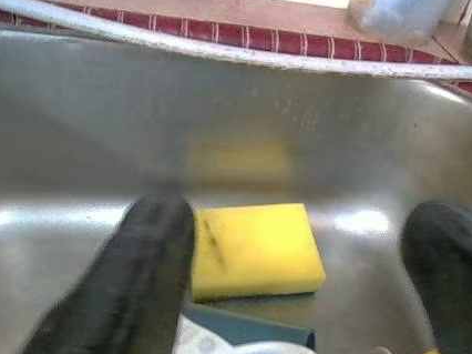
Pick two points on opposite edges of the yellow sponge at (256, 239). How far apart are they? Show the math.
Actual span ~ 6.9 cm
Endpoints: (255, 205), (259, 297)
Span in pixels = sqrt((259 - 255)**2 + (297 - 205)**2) = 92 px
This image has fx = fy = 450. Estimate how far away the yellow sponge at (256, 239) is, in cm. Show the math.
Depth = focal length * actual span / span in pixels = 450 * 6.9 / 92 = 33.8 cm
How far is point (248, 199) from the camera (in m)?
0.35
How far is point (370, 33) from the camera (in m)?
0.32
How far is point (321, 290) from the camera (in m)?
0.34
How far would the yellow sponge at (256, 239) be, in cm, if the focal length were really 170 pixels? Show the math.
Depth = focal length * actual span / span in pixels = 170 * 6.9 / 92 = 12.8 cm
